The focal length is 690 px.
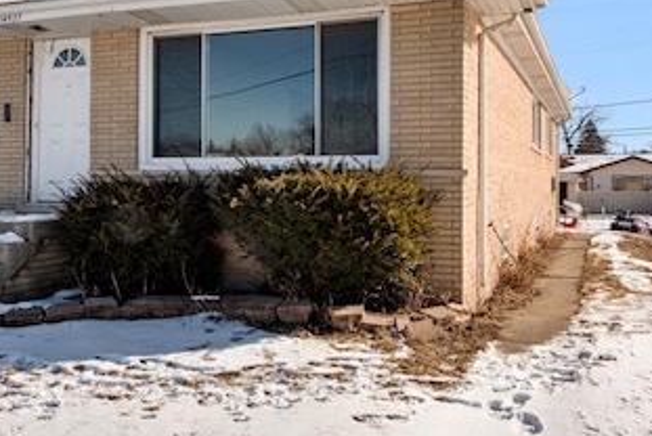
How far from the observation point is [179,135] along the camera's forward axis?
7.75 metres

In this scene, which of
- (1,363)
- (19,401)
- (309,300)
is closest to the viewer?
(19,401)

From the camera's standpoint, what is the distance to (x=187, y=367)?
4874 mm

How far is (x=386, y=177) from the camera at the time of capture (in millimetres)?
5947

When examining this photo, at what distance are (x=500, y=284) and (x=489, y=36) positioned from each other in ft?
9.96

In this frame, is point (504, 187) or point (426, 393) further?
point (504, 187)

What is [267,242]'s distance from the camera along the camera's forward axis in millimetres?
5825

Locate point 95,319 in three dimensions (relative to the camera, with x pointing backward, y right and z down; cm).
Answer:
(-629, -207, 90)

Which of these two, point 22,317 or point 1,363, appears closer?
point 1,363

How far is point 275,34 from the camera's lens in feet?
23.9

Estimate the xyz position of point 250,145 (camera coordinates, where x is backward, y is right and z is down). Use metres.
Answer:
(-7.44, -0.82, -0.79)

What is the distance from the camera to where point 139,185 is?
682 centimetres

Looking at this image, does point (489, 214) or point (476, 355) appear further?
point (489, 214)

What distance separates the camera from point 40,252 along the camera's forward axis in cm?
706

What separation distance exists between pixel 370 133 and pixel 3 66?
4.91m

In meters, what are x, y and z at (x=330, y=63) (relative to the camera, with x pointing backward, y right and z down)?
(-7.07, 0.05, -1.61)

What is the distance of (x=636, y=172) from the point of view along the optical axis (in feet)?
135

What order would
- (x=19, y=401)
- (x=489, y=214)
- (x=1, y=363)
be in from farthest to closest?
(x=489, y=214) → (x=1, y=363) → (x=19, y=401)

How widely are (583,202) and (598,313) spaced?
116 feet

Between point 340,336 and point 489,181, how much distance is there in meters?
3.11

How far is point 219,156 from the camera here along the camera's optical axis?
757 cm

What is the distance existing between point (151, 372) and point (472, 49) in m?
4.46

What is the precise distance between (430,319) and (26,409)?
330cm
